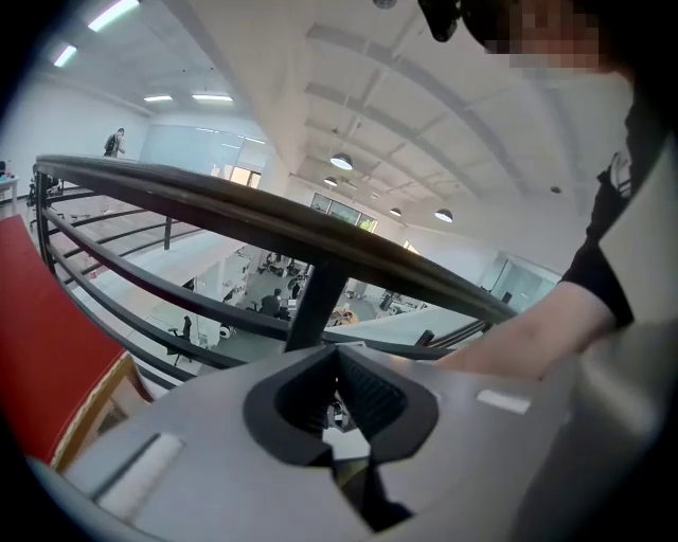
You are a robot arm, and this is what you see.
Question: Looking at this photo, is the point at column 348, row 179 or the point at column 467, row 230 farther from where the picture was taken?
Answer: My answer is the point at column 348, row 179.

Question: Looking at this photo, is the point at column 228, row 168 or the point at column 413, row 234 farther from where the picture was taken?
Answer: My answer is the point at column 413, row 234.

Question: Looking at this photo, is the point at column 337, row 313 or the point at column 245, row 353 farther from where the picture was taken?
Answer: My answer is the point at column 337, row 313.

